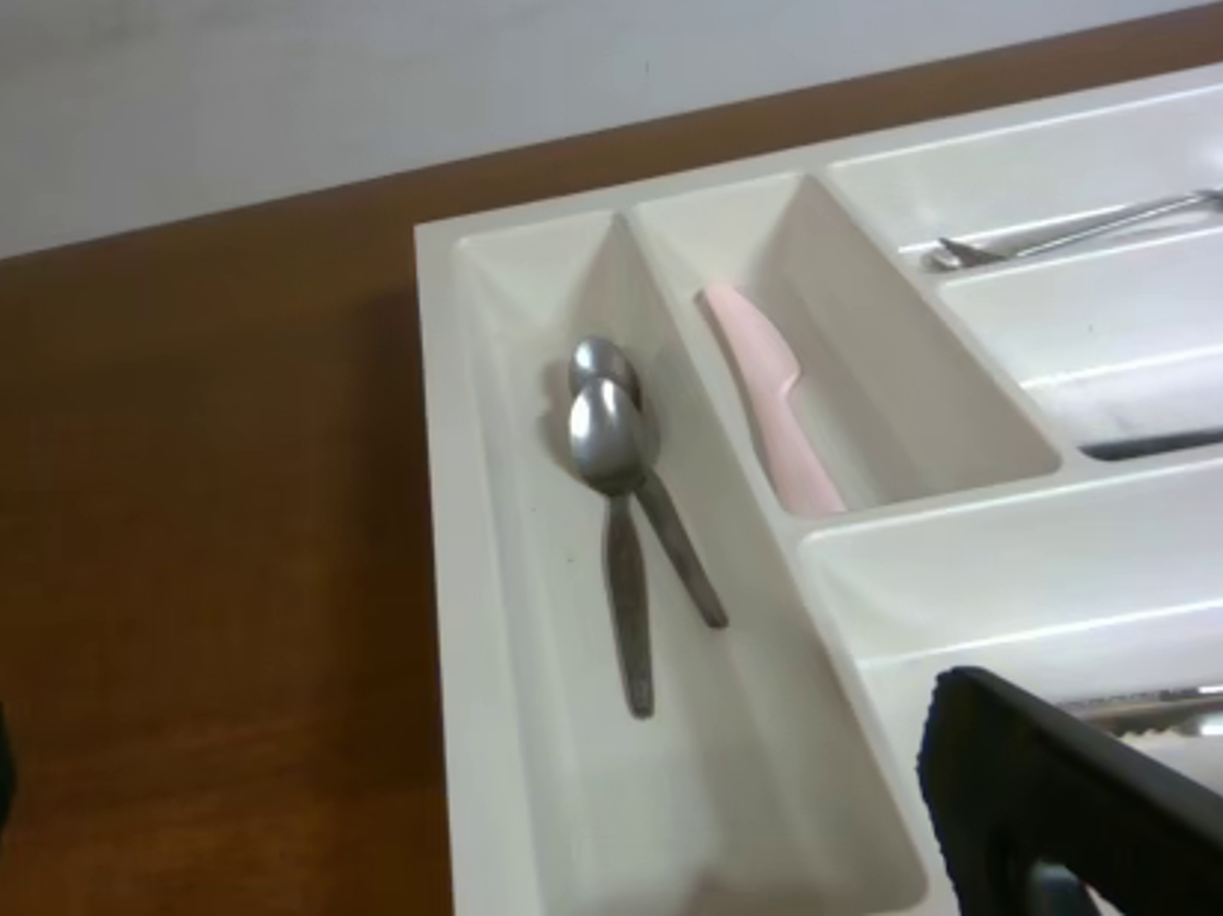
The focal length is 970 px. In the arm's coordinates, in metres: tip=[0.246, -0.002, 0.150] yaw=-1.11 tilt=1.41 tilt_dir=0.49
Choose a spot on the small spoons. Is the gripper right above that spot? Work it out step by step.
Small spoons: at (611, 453)
Where the gripper would land: below the picture
Gap right in the picture ~ 0.024 m
Gap up in the picture ~ 0.209 m
Picture right, in the arm's axes = (cos(yaw), sin(yaw)) = (cos(-1.11), sin(-1.11)) = (0.445, -0.896)
Picture up, in the arm's axes = (-sin(yaw), cos(yaw)) = (0.896, 0.445)
Move = gap right * picture right + gap up * picture up = 0.024 * (0.445, -0.896) + 0.209 * (0.896, 0.445) = (0.198, 0.072) m
Goal = tip + move = (0.246, -0.002) + (0.198, 0.072) = (0.444, 0.070) m
Length of the move = sqrt(0.198**2 + 0.072**2) = 0.211 m
Lined up (within 0.02 m)? 0.211 >= 0.02, so no
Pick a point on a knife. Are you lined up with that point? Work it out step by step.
Knife: at (778, 397)
Where the gripper would land: below the picture
Gap right in the picture ~ 0.090 m
Gap up in the picture ~ 0.240 m
Picture right, in the arm's axes = (cos(yaw), sin(yaw)) = (cos(-1.11), sin(-1.11)) = (0.445, -0.896)
Picture up, in the arm's axes = (-sin(yaw), cos(yaw)) = (0.896, 0.445)
Move = gap right * picture right + gap up * picture up = 0.090 * (0.445, -0.896) + 0.240 * (0.896, 0.445) = (0.255, 0.026) m
Goal = tip + move = (0.246, -0.002) + (0.255, 0.026) = (0.501, 0.024) m
Length of the move = sqrt(0.255**2 + 0.026**2) = 0.256 m
Lined up (within 0.02 m)? 0.256 >= 0.02, so no
